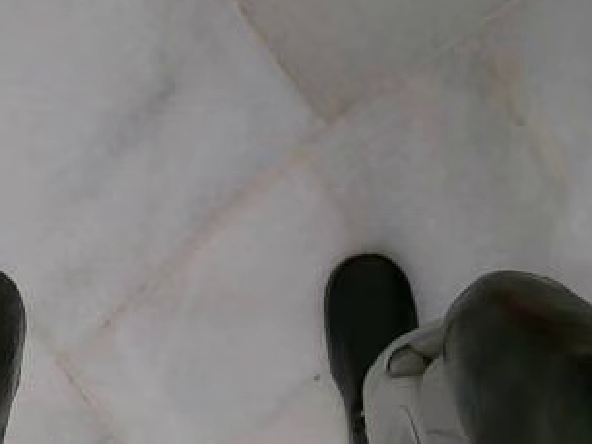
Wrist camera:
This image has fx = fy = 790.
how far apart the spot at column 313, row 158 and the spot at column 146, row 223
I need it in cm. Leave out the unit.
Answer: 14.3
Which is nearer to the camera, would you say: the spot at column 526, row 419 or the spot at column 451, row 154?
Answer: spot at column 526, row 419
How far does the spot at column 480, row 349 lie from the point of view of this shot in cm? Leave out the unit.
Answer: 9.7
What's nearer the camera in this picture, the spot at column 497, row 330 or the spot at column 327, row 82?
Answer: spot at column 497, row 330
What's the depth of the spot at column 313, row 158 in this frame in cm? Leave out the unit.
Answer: 63.5
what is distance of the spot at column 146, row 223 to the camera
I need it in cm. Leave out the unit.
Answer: 63.1
